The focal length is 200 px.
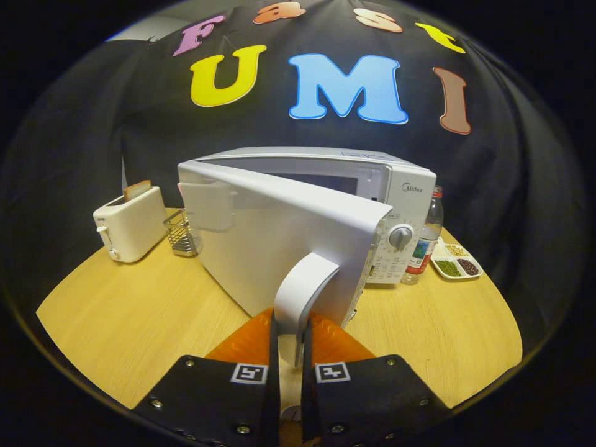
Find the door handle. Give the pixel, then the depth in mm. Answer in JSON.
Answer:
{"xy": [303, 292], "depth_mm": 109}

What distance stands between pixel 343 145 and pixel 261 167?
1.259 ft

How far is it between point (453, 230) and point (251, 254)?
2.461 ft

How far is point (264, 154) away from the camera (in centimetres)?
29.0

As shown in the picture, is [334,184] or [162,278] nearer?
[334,184]

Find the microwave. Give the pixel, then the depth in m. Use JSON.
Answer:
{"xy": [385, 187], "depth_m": 0.256}

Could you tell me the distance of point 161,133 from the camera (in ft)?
2.035

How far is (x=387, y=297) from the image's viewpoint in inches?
12.56

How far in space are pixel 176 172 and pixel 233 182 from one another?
71.4 centimetres

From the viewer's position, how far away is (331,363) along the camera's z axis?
0.072 meters

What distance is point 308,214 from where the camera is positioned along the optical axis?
0.393ft

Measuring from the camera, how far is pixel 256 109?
0.560 metres

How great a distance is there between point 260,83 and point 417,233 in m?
0.671

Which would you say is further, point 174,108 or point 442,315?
point 174,108

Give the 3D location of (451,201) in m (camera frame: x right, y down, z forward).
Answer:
(0.534, -0.095, 0.561)

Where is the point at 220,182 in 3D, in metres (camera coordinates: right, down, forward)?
(-0.076, -0.047, 0.186)

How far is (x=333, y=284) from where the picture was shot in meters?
0.124

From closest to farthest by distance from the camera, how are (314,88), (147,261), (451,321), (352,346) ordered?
(352,346) → (451,321) → (147,261) → (314,88)

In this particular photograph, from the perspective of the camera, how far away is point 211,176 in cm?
19.9
